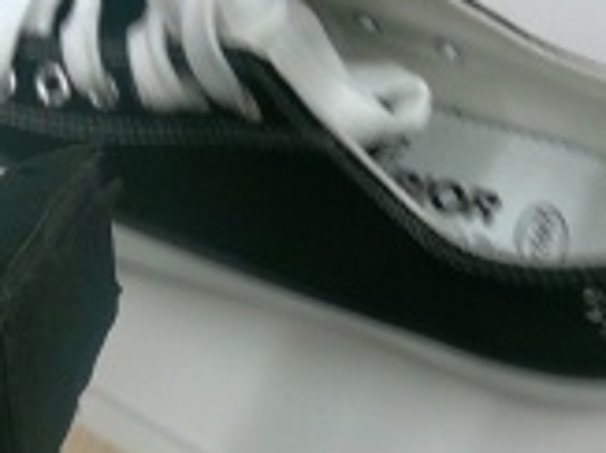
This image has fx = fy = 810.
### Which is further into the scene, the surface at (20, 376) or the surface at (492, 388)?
The surface at (492, 388) sits farther back.

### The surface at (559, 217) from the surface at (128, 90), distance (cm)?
They're about 11.1 cm apart.

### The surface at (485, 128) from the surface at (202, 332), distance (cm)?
Around 9.4 cm, point to point.

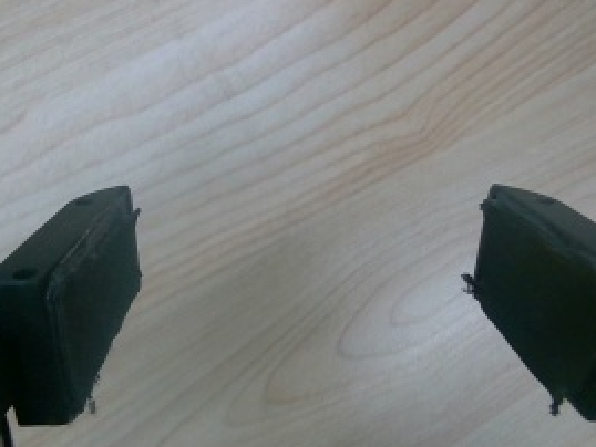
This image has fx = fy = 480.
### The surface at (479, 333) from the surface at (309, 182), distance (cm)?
They're about 8.2 cm apart.

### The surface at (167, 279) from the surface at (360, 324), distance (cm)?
Around 7.0 cm, point to point.

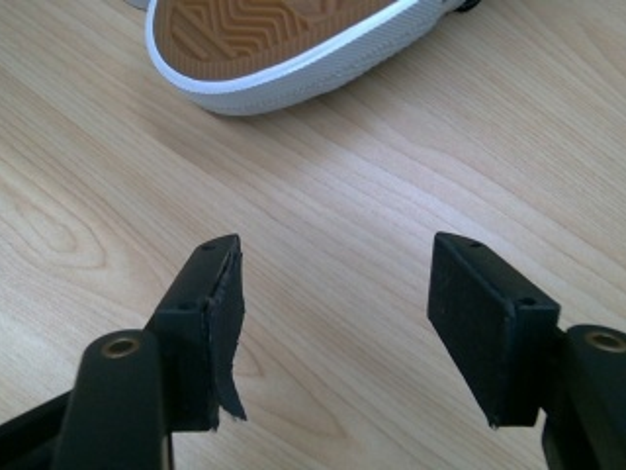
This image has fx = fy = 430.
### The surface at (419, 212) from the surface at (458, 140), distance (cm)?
They're about 4.2 cm apart.

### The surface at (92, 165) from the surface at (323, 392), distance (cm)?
Around 13.3 cm, point to point.

